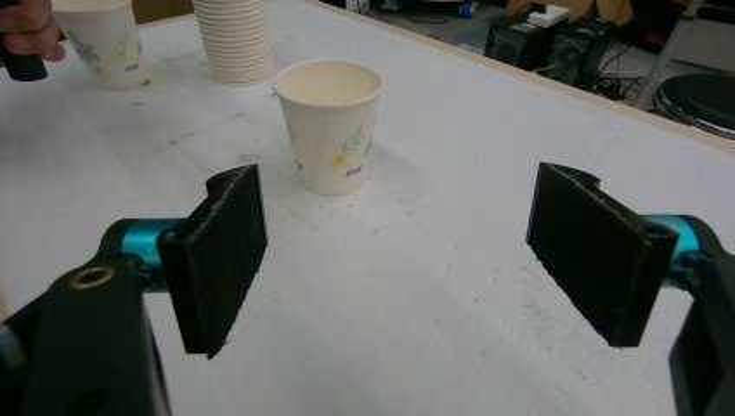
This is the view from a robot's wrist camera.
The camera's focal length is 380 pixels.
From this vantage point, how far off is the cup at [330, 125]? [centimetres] 24
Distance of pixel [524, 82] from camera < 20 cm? No
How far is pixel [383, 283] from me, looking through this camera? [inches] 9
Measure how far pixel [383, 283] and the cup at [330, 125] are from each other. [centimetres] 10
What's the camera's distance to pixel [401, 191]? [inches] 12
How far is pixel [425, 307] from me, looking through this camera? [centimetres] 22
